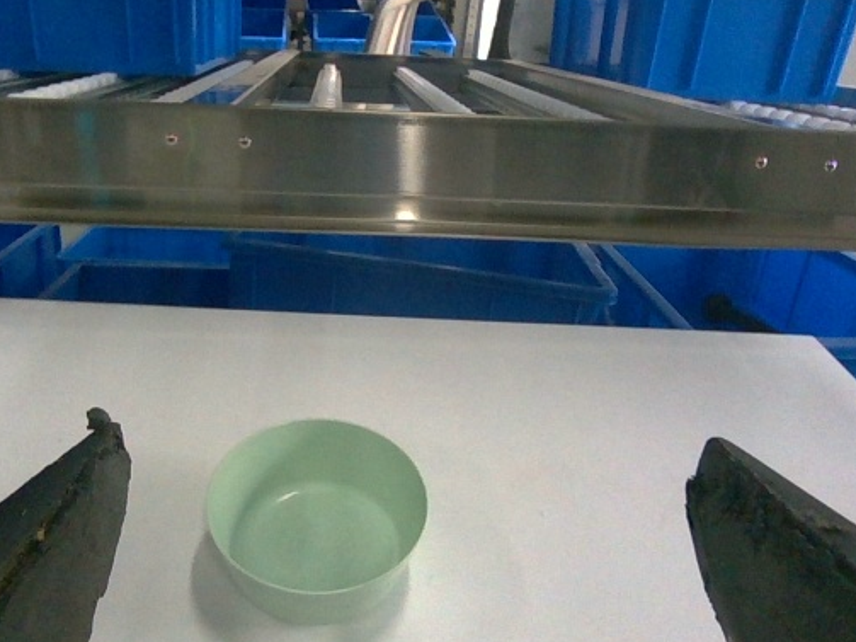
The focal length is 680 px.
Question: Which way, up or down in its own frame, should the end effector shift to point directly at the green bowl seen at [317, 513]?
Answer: down

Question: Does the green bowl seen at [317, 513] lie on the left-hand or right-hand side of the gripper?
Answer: left

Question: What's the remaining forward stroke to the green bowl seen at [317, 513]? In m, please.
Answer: 0.212

